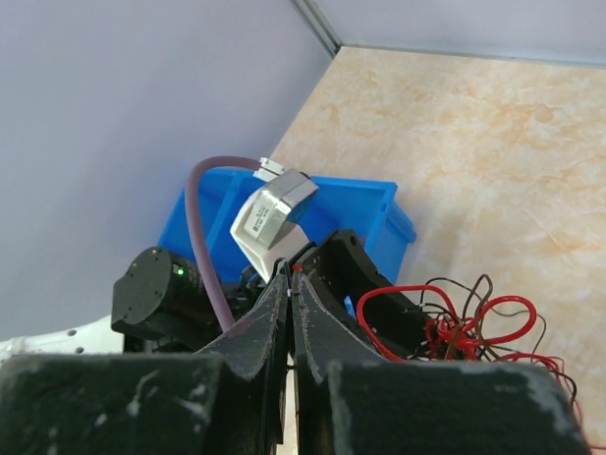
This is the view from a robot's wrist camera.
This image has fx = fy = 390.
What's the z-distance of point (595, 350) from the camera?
Approx. 404 mm
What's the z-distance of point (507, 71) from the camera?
Approx. 593 mm
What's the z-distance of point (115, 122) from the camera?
Approx. 663 mm
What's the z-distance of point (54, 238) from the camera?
Approx. 671 mm
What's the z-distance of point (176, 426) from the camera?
Approx. 30 mm
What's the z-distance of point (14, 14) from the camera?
Approx. 529 mm
